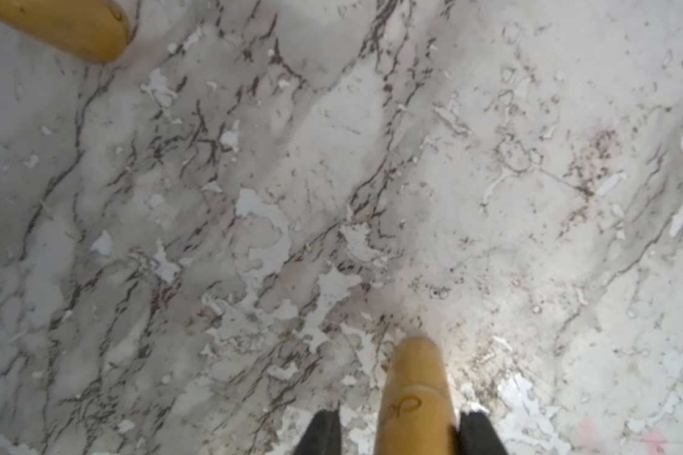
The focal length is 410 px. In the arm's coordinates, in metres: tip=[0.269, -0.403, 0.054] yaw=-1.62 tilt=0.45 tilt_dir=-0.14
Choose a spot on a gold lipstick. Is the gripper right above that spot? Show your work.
Gold lipstick: at (414, 430)
Going straight down, the gripper lands at: (395, 428)
Offset right in the image ≈ 0.003 m
Offset up in the image ≈ 0.006 m
Image right, in the arm's axes = (cos(yaw), sin(yaw)) = (cos(-1.62), sin(-1.62)) = (-0.049, -0.999)
Image up, in the arm's axes = (-sin(yaw), cos(yaw)) = (0.999, -0.049)
Move = offset right × image right + offset up × image up = 0.003 × (-0.049, -0.999) + 0.006 × (0.999, -0.049) = (0.006, -0.003) m
New position = tip + move = (0.269, -0.403) + (0.006, -0.003) = (0.275, -0.406) m
Length of the move = √(0.006² + (-0.003)²) = 0.007 m
Lined up (within 0.02 m)? 0.007 < 0.02, so yes
